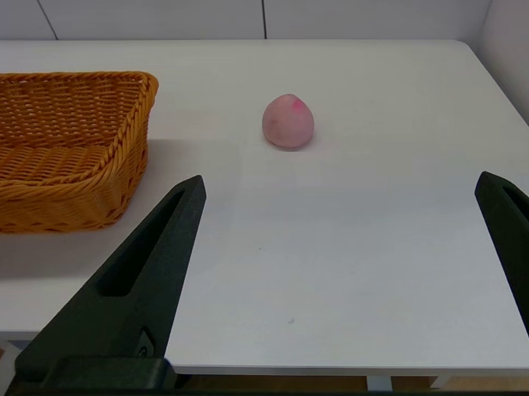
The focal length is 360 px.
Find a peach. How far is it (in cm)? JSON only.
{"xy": [287, 121], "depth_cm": 39.4}
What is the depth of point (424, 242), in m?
0.312
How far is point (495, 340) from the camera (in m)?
0.248
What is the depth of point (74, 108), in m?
0.387
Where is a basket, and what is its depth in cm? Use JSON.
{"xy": [47, 148], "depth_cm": 39.9}
